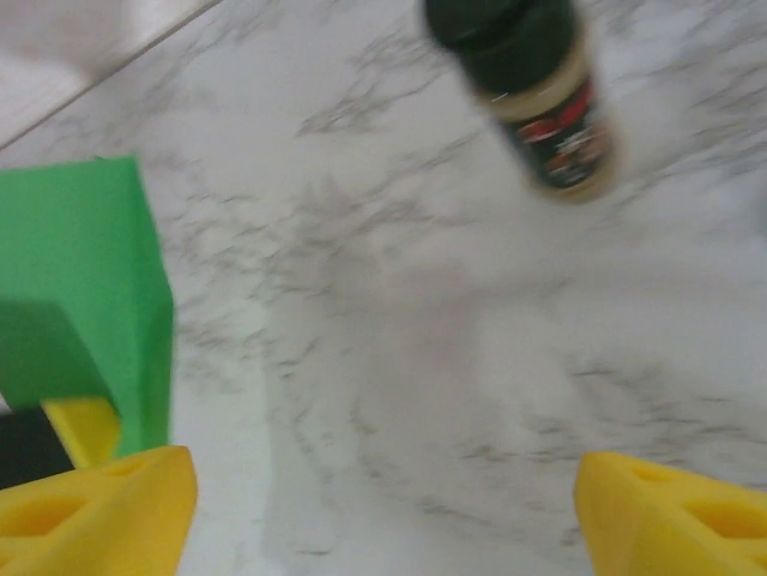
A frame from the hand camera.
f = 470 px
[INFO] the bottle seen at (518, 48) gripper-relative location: Right 34 mm / up 78 mm / forward 69 mm
